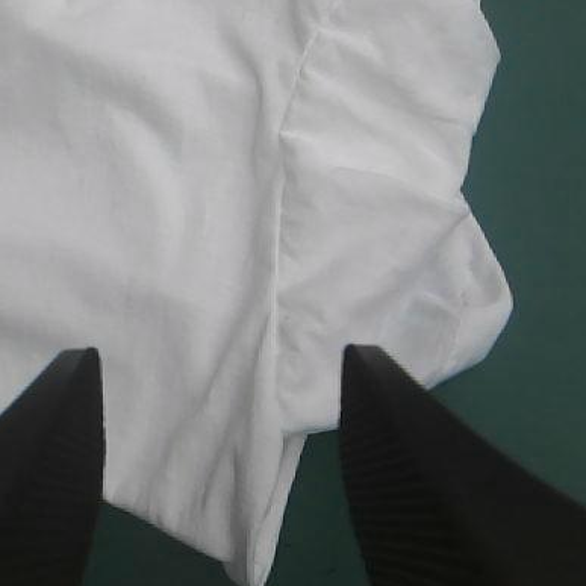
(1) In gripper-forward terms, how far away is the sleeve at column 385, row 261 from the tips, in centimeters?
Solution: approx. 18.1 cm
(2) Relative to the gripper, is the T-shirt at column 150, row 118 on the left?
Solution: yes
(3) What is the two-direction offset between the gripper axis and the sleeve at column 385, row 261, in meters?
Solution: right by 0.073 m, down by 0.060 m
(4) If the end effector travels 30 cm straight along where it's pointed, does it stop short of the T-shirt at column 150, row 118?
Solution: no
